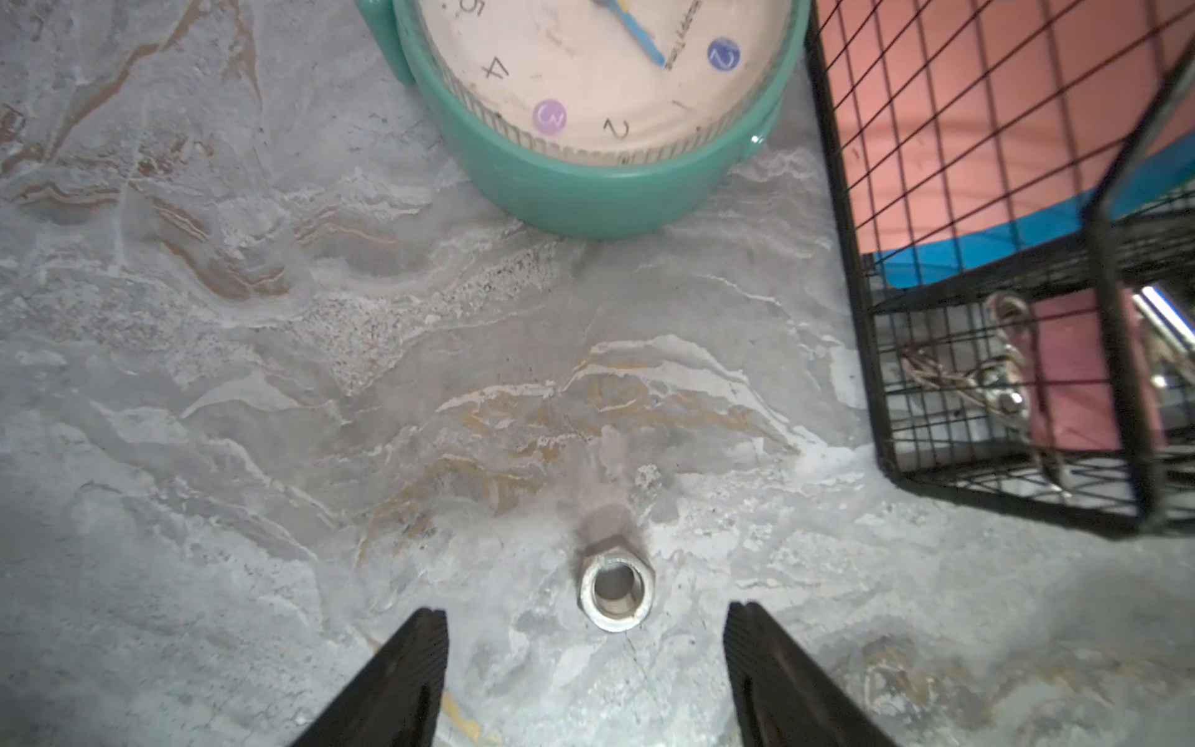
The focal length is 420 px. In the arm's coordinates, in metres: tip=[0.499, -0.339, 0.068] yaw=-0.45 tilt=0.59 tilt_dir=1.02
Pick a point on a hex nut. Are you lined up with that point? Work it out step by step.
Hex nut: at (615, 592)
Going straight down, the gripper lands at: (577, 556)
Gap right in the image ~ 0.013 m
Gap up in the image ~ -0.010 m
Image right, in the arm's axes = (cos(yaw), sin(yaw)) = (cos(-0.45), sin(-0.45)) = (0.900, -0.435)
Image up, in the arm's axes = (-sin(yaw), cos(yaw)) = (0.435, 0.900)
Move = gap right * image right + gap up * image up = 0.013 * (0.900, -0.435) + (-0.010) * (0.435, 0.900) = (0.007, -0.015) m
Target = tip + move = (0.499, -0.339) + (0.007, -0.015) = (0.506, -0.354) m
Distance to move = sqrt(0.007**2 + (-0.015)**2) = 0.017 m
Lined up (within 0.02 m)? 0.017 < 0.02, so yes
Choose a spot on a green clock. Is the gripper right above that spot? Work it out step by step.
Green clock: at (582, 187)
Going straight down, the gripper lands at: (577, 556)
Gap right in the image ~ 0.000 m
Gap up in the image ~ 0.104 m
Image right, in the arm's axes = (cos(yaw), sin(yaw)) = (cos(-0.45), sin(-0.45)) = (0.900, -0.435)
Image up, in the arm's axes = (-sin(yaw), cos(yaw)) = (0.435, 0.900)
Move = gap right * image right + gap up * image up = 0.000 * (0.900, -0.435) + 0.104 * (0.435, 0.900) = (0.045, 0.094) m
Target = tip + move = (0.499, -0.339) + (0.045, 0.094) = (0.544, -0.245) m
Distance to move = sqrt(0.045**2 + 0.094**2) = 0.104 m
Lined up (within 0.02 m)? 0.104 >= 0.02, so no
